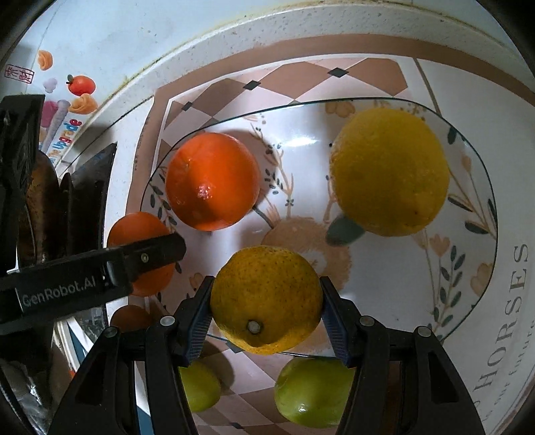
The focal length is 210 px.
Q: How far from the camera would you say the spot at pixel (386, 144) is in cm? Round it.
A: 6 centimeters.
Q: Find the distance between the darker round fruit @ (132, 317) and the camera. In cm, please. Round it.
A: 16 centimeters.
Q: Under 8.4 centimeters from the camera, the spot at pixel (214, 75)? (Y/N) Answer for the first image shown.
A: N.
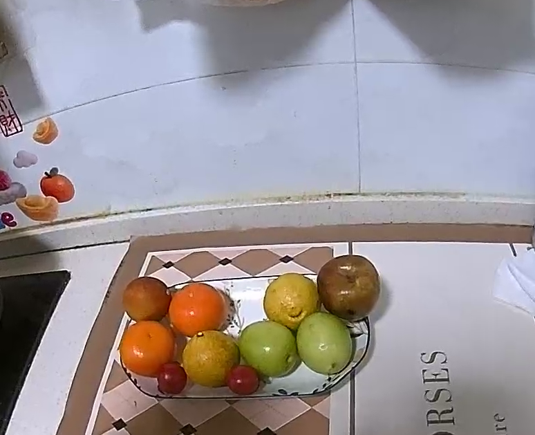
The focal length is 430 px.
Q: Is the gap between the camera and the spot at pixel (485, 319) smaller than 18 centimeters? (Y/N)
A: N.
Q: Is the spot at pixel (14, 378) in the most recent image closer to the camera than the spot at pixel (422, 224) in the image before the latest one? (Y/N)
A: N.
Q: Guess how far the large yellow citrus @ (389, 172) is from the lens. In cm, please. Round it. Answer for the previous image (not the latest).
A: 6 centimeters.
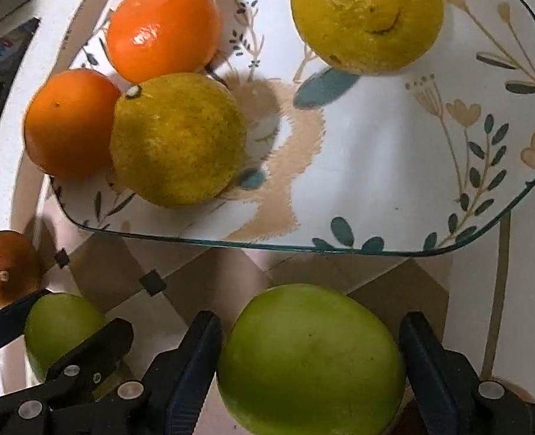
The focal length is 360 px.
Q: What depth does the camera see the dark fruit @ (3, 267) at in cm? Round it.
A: 18 centimeters.
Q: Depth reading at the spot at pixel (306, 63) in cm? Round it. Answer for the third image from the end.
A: 14 centimeters.
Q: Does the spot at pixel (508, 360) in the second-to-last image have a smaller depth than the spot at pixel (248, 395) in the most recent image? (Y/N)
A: N.
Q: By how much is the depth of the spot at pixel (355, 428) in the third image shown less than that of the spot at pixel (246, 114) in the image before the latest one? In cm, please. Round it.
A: 42 centimeters.
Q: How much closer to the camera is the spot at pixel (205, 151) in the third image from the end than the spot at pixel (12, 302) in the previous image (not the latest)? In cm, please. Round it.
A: 47 centimeters.
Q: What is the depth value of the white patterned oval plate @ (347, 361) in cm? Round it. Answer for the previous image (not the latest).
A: 38 centimeters.
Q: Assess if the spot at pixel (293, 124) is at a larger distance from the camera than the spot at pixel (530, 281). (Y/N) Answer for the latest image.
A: Y.
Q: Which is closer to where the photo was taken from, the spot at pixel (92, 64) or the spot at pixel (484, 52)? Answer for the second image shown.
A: The spot at pixel (484, 52).
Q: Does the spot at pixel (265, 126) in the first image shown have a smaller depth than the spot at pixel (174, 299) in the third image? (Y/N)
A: Y.
